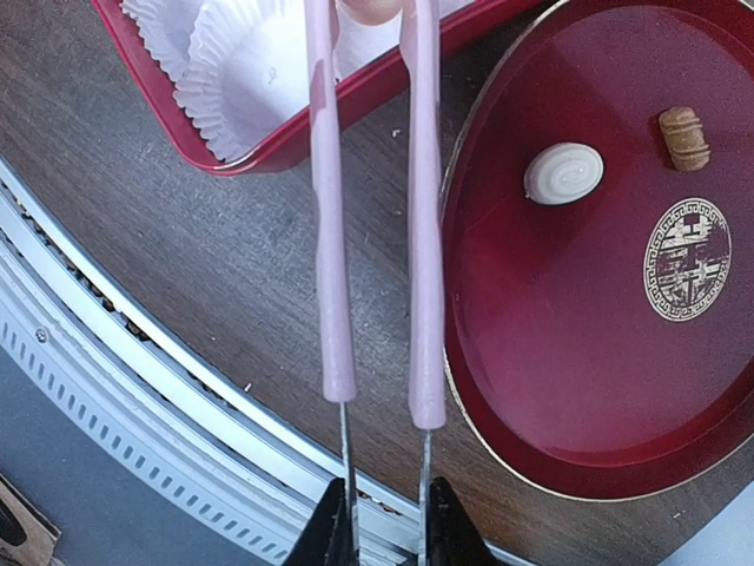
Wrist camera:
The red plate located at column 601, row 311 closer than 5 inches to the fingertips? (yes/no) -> no
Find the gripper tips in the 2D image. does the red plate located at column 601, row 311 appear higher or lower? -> higher
